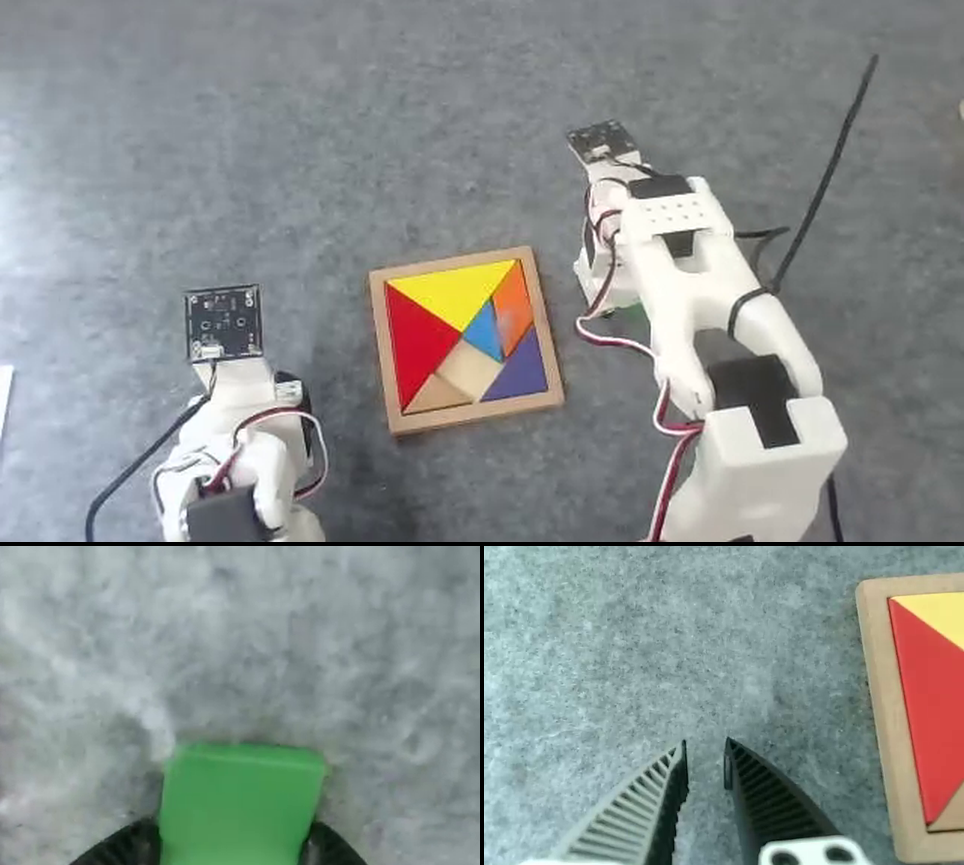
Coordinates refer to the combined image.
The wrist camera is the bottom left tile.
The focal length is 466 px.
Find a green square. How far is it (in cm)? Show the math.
Pixel: (243, 806)
Endpoints: (161, 803), (312, 821)
Span in pixels = sqrt((312 - 161)**2 + (821 - 803)**2) = 152 px
True span ~ 3.5 cm
Depth = focal length * true span / span in pixels = 466 * 3.5 / 152 = 10.7 cm
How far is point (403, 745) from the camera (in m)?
0.109
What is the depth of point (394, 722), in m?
0.107
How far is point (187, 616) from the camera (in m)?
0.098
